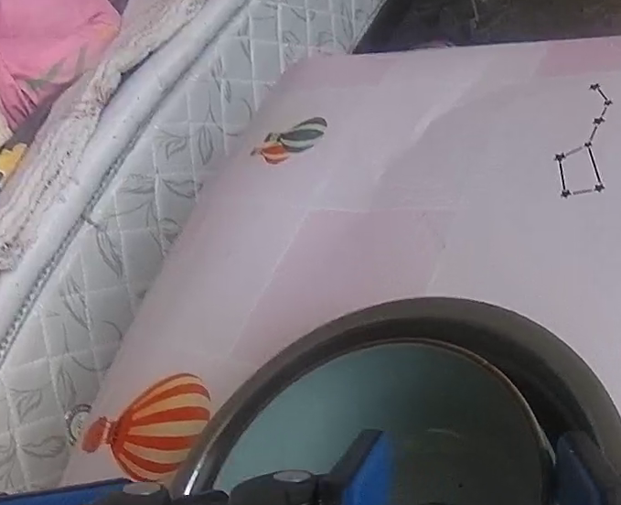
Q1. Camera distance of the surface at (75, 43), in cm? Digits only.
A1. 87.4

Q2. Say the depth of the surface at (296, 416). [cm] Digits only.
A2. 21.6

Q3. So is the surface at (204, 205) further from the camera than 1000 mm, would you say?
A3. no

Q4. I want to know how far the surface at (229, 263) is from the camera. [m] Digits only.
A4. 0.402

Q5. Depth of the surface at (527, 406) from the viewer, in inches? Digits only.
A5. 6.7

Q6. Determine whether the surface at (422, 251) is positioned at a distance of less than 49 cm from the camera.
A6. yes

